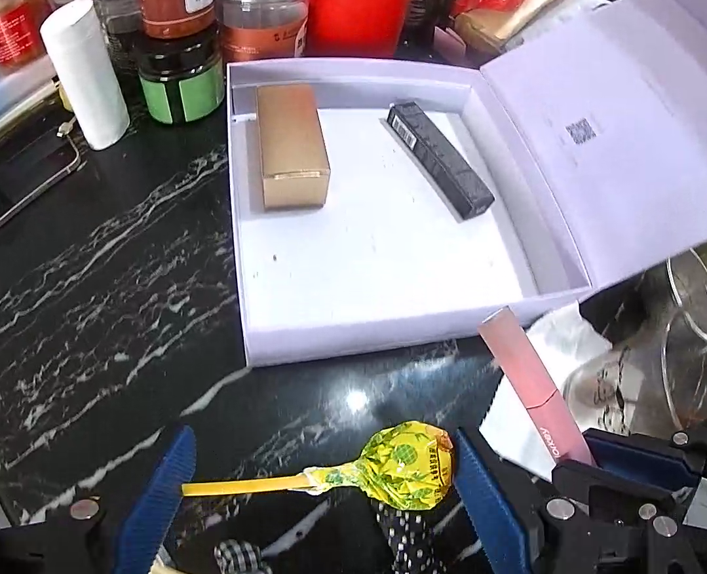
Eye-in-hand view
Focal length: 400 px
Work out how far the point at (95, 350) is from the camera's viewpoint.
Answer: ~21.6 centimetres
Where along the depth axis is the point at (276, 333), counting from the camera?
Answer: ~19.5 centimetres
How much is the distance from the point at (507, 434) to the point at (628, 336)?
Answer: ~16.3 centimetres
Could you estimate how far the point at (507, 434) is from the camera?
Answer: ~23.9 centimetres
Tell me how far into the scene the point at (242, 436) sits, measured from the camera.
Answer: ~21.4 centimetres
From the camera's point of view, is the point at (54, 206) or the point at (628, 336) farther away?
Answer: the point at (628, 336)
